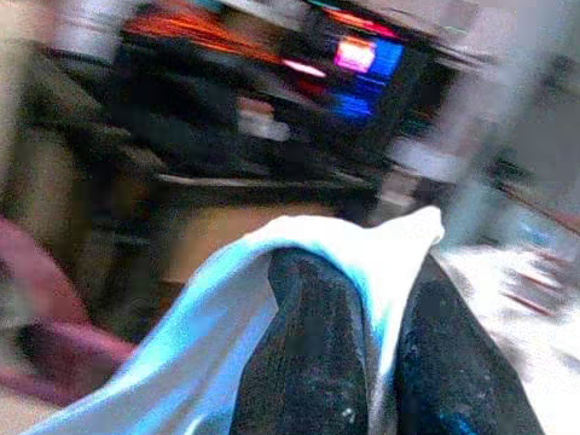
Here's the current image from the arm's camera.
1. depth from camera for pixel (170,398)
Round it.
12 cm
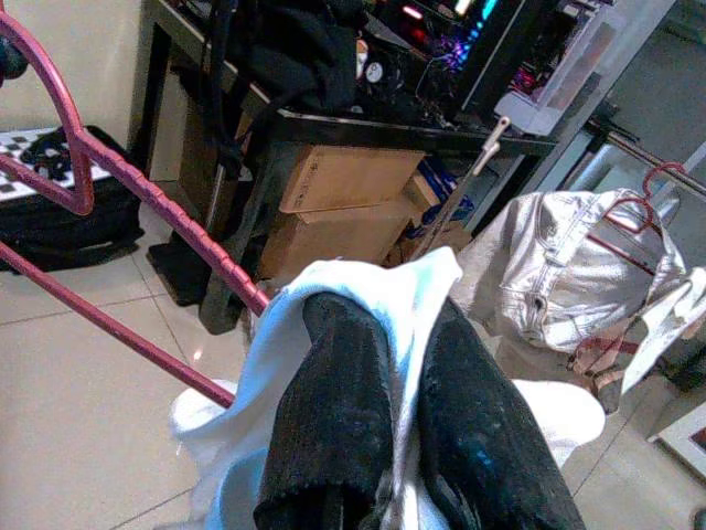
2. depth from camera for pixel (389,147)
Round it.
118 cm
